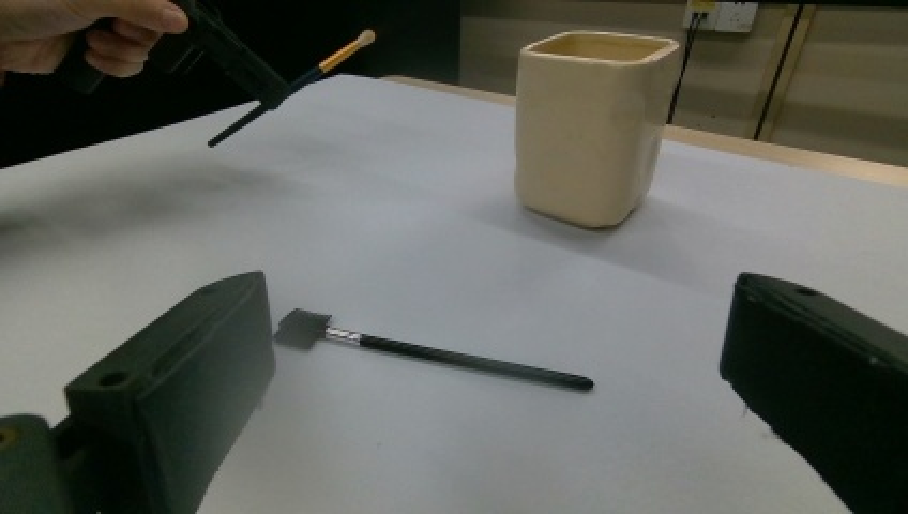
| the cup width (cm) | 9.4 |
| camera range to the cup (cm) | 26.0 |
| the cup max extent (cm) | 13.6 |
